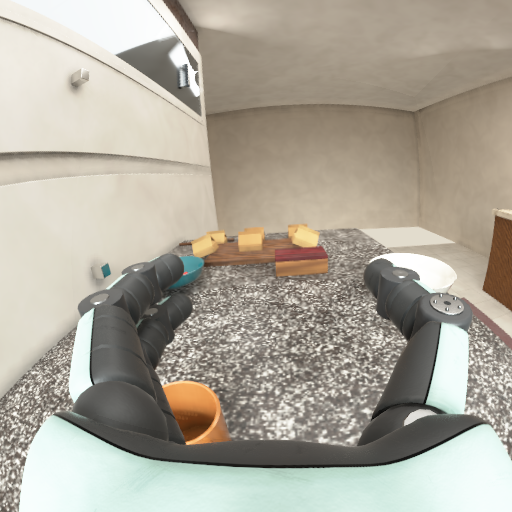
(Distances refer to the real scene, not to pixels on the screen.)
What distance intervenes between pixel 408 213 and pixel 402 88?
3067mm

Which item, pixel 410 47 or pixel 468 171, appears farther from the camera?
pixel 468 171

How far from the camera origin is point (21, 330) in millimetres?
331

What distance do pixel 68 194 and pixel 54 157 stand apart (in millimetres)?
124

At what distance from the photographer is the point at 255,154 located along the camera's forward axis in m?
4.88

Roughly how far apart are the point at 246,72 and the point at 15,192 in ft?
11.64

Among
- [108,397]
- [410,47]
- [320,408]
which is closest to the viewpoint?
[108,397]

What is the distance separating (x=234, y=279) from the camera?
30.38 inches

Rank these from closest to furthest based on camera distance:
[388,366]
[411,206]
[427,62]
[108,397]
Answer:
1. [108,397]
2. [388,366]
3. [427,62]
4. [411,206]

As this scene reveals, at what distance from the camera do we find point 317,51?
2.13 m

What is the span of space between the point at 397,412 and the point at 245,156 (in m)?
5.37

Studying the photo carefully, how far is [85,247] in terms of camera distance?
0.60 metres

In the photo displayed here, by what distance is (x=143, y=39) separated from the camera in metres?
0.75

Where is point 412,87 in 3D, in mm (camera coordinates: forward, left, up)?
(2784, -2816, 3032)

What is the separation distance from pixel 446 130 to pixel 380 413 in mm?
5605

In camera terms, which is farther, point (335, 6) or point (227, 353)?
point (335, 6)

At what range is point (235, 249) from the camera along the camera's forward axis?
1.03m

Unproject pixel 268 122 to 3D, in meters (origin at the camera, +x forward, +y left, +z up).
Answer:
(4.621, -0.276, 2.953)

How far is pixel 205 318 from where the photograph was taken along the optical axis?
55.4 cm

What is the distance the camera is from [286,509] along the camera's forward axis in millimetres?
14

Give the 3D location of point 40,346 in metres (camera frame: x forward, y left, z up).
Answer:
(0.379, 0.537, -0.226)

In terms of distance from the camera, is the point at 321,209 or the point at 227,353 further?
the point at 321,209

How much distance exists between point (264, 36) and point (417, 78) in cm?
263.5
